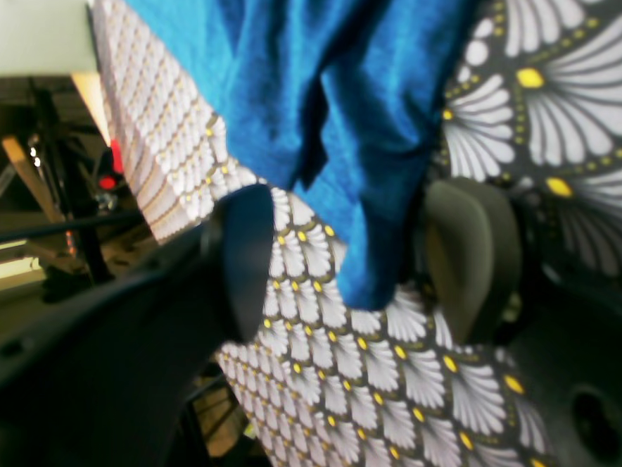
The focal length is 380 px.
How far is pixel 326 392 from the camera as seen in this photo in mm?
237

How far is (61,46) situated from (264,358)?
1.944ft

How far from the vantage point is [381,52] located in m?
0.118

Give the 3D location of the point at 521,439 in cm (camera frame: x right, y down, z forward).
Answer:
(6.8, 6.6, 11.4)

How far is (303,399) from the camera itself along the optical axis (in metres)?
0.273

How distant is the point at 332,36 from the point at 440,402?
141 mm

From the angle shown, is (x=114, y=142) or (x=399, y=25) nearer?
(x=399, y=25)

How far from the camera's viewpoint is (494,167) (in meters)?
0.102

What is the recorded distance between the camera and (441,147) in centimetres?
11.6

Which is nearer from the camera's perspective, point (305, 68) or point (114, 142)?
point (305, 68)

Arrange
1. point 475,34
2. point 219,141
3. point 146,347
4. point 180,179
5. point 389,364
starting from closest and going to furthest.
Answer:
point 146,347 → point 475,34 → point 389,364 → point 219,141 → point 180,179

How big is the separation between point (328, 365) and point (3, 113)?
3.826 feet

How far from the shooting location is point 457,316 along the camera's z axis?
8.7 centimetres

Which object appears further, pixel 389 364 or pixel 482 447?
pixel 389 364

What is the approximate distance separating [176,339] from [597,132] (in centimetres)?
10.3

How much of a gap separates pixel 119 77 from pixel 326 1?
49.5 centimetres

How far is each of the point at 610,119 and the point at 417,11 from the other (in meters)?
0.058

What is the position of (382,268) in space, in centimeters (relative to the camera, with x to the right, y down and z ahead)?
(2.6, 1.2, 13.4)

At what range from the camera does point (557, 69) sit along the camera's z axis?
0.083 m

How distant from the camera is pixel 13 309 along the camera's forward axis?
3.807m

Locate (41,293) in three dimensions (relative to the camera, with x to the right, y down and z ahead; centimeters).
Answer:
(-248.5, 55.9, 391.5)

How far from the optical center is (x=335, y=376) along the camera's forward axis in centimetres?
22.1

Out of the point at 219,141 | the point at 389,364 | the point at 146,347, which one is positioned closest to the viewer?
the point at 146,347
